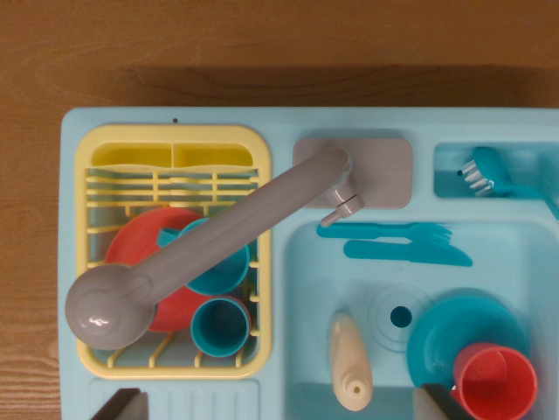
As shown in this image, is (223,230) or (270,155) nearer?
(223,230)

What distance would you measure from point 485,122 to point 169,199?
0.811ft

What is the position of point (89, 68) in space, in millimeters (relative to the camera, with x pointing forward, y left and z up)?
(502, 180, 137)

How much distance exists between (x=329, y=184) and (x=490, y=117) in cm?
20.4

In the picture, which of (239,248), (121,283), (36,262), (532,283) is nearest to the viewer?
(121,283)

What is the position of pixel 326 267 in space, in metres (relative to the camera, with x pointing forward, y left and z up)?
(0.452, -0.037, -0.044)

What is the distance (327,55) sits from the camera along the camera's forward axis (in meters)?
0.493

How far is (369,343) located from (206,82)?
277mm

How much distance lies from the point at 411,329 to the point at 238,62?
285 mm

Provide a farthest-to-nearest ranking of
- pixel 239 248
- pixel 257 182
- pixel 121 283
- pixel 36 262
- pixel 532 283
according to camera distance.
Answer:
pixel 36 262
pixel 532 283
pixel 257 182
pixel 239 248
pixel 121 283

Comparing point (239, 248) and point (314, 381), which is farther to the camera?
point (314, 381)

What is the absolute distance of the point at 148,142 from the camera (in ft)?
1.291

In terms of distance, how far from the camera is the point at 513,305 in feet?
1.466

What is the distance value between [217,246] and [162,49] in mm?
342

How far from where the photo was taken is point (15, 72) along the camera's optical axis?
50.4 cm

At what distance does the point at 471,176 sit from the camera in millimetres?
404

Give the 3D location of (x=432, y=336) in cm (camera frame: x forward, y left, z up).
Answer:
(44.1, -12.3, -9.9)

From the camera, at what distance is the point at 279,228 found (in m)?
0.387

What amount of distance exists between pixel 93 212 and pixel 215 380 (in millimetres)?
154

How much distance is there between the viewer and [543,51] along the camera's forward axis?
0.488 m

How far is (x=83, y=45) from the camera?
1.645ft

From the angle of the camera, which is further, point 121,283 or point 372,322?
point 372,322

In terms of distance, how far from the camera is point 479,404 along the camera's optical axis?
16.79 inches
